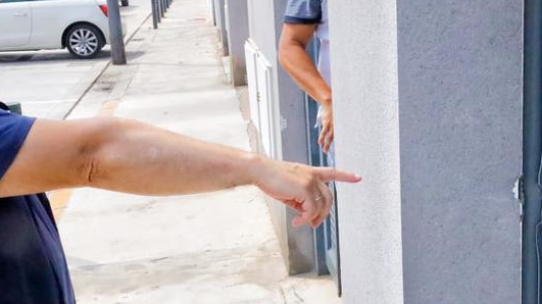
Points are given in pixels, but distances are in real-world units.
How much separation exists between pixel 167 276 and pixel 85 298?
1.75 ft

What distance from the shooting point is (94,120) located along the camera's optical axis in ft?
5.74

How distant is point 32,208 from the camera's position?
2093 mm

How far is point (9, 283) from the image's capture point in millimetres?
1951

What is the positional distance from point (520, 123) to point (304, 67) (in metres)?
1.91

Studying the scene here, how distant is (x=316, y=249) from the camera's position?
5.34 m

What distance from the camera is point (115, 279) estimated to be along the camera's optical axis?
5.74m

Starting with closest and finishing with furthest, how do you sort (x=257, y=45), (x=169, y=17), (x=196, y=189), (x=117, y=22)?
(x=196, y=189), (x=257, y=45), (x=117, y=22), (x=169, y=17)

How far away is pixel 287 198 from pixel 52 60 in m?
17.7

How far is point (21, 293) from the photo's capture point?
6.46 feet

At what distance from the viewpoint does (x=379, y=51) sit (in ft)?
7.06

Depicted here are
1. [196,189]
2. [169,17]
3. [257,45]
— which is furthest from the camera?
[169,17]

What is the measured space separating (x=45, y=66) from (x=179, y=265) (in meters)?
12.8

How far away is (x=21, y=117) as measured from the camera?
1.75 meters

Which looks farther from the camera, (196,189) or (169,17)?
(169,17)

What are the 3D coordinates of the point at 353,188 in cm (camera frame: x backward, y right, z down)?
(-265, 25, 11)

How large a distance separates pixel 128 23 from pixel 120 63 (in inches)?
427

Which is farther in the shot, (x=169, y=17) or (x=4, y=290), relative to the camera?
(x=169, y=17)

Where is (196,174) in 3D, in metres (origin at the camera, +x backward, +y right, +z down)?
(-1.79, -0.15, 0.05)

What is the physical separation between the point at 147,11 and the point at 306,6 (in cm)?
3066

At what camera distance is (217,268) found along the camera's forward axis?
5766 millimetres

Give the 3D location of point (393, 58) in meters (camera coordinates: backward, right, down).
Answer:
(-2.00, 0.28, -0.21)

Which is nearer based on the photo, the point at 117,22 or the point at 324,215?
the point at 324,215
